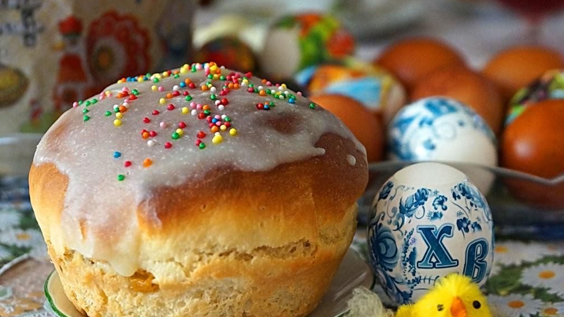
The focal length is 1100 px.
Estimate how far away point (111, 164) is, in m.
0.413
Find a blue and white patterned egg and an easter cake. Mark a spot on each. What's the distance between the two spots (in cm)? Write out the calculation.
Blue and white patterned egg: at (429, 230), depth ≈ 44.6 cm
Easter cake: at (196, 203), depth ≈ 40.5 cm
Gap in the image plane ≈ 9.0 cm
Depth gap = 44.6 - 40.5 = 4.1 cm
Total distance = √(gap in the image plane² + depth gap²) = √(9.0² + 4.1²) = 9.9 cm
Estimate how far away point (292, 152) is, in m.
0.426
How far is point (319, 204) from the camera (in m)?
0.429
